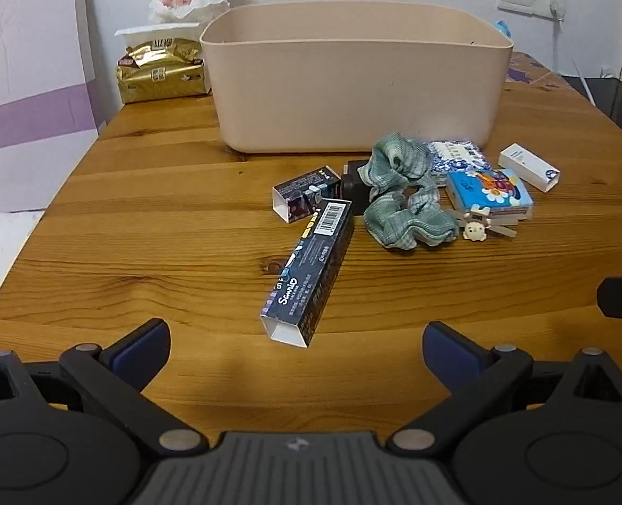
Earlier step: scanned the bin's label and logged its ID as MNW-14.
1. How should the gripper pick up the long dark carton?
Grip its long sides lightly, don't crush it.
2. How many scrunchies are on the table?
There is one scrunchie.
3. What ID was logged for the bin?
MNW-14
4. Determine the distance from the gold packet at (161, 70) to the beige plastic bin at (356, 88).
approx. 31.5 centimeters
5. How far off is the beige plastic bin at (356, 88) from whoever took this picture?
approx. 31.5 centimeters
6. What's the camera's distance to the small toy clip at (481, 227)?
approx. 28.3 centimeters
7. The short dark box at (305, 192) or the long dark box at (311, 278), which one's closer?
the long dark box
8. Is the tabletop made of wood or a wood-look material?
Yes, it has a visible wood grain.
